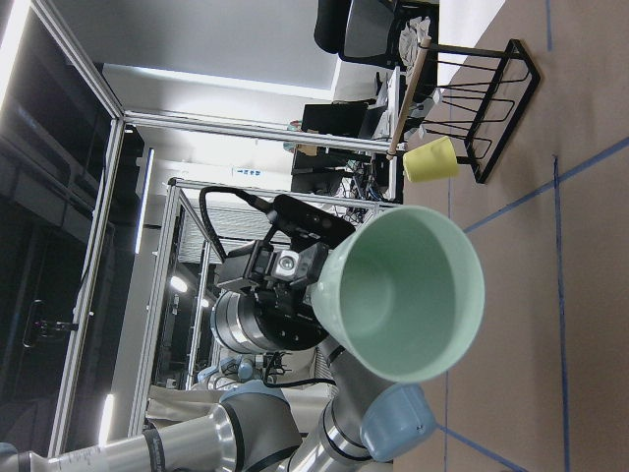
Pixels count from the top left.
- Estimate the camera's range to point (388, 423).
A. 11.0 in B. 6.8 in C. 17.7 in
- C.
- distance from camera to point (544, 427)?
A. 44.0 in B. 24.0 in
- B.
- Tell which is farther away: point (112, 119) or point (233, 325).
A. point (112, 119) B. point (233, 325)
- A.
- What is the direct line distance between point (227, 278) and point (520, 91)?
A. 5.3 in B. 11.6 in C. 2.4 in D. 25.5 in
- D.
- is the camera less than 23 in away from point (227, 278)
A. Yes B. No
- A.
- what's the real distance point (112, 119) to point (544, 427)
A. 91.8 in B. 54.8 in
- B.
